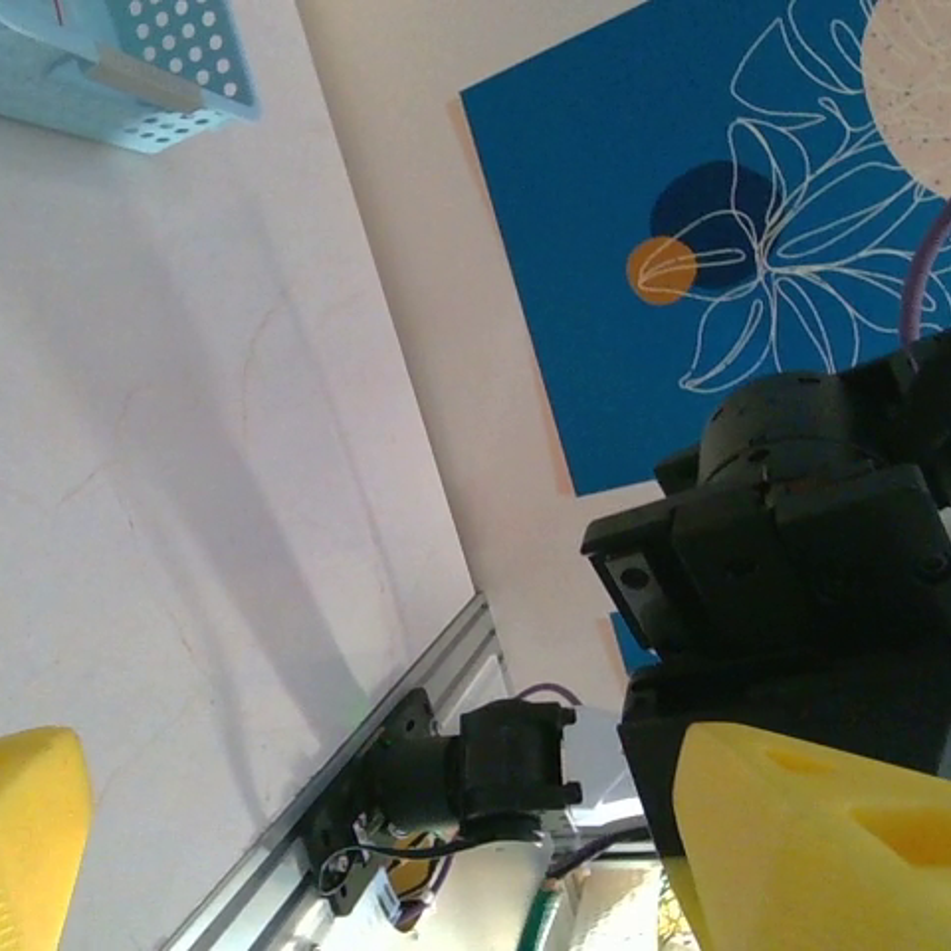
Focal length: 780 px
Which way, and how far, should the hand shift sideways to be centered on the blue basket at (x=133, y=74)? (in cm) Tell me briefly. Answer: Best guess: 11.8 cm to the left.
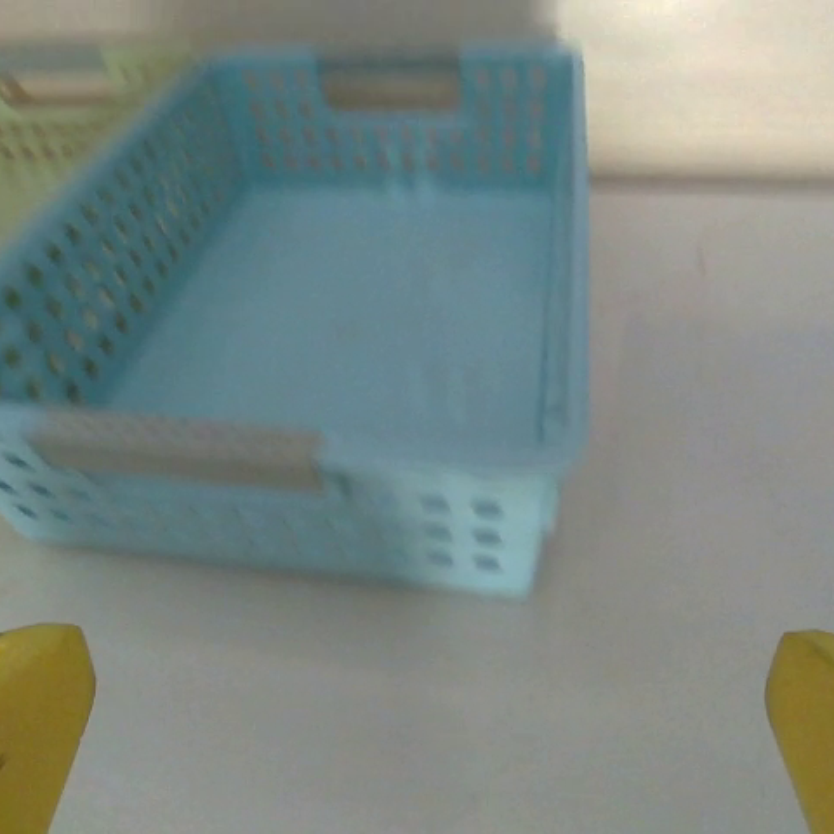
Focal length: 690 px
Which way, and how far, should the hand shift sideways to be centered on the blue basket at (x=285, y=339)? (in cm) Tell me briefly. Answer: Best guess: 6.7 cm to the left.
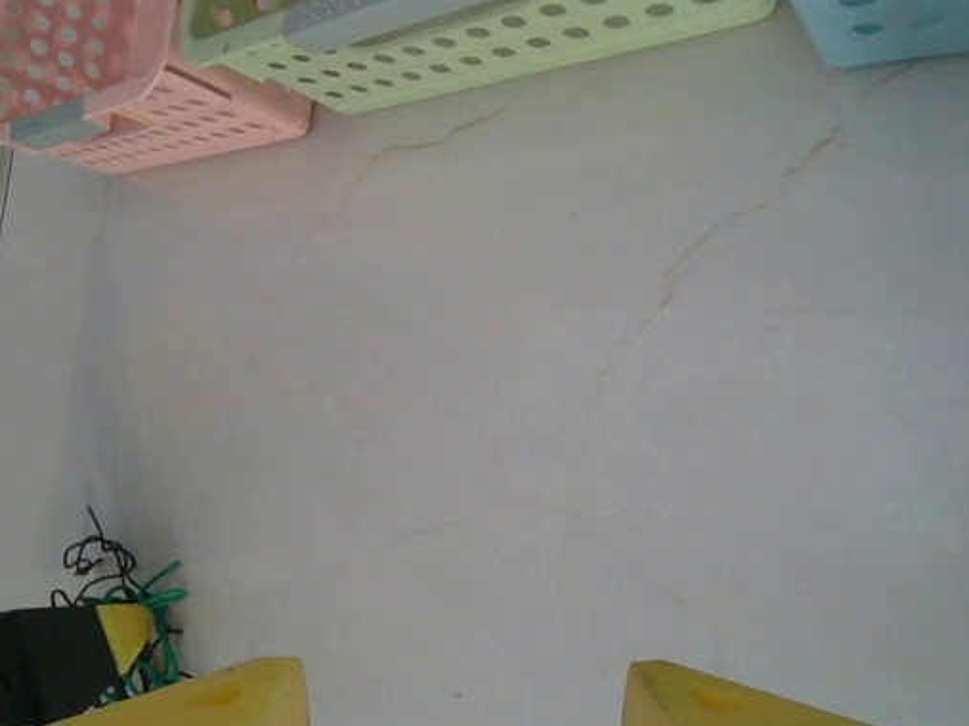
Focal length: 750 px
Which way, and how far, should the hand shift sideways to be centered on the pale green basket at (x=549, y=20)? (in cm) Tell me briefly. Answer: Best guess: 2.7 cm to the right.
